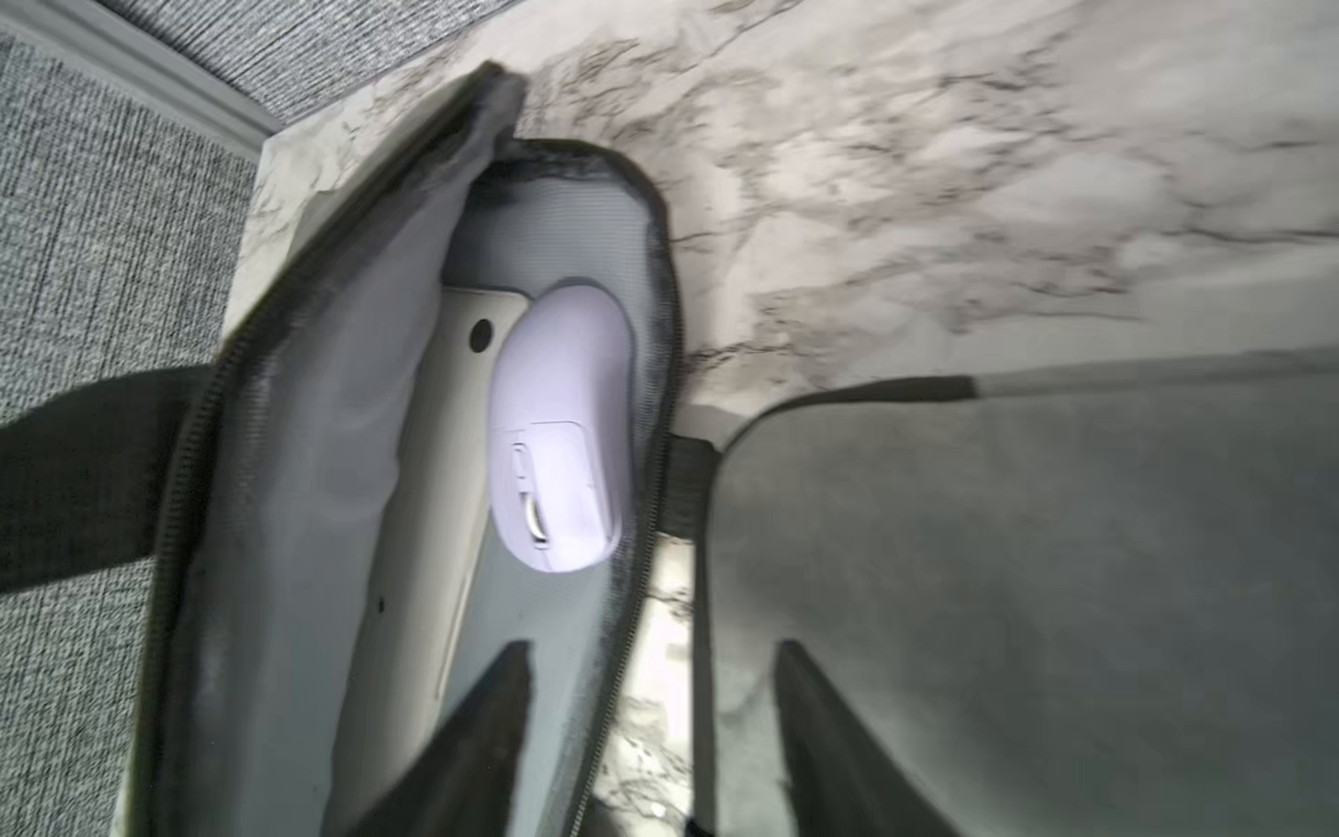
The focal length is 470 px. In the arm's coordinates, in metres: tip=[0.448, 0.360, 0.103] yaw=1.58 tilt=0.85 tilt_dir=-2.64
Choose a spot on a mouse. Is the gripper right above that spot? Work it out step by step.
Mouse: pixel (554, 436)
Where the gripper would land: (726, 648)
Offset right in the image ≈ -0.057 m
Offset up in the image ≈ 0.059 m
Image right, in the arm's axes = (cos(yaw), sin(yaw)) = (cos(1.58), sin(1.58)) = (-0.009, 1.000)
Image up, in the arm's axes = (-sin(yaw), cos(yaw)) = (-1.000, -0.009)
Move = offset right · image right + offset up · image up = -0.057 · (-0.009, 1.000) + 0.059 · (-1.000, -0.009) = (-0.058, -0.058) m
Goal = tip + move = (0.448, 0.360) + (-0.058, -0.058) = (0.390, 0.302) m
Length of the move = √((-0.058)² + (-0.058)²) = 0.082 m
Lined up (within 0.02 m)? 0.082 ≥ 0.02, so no
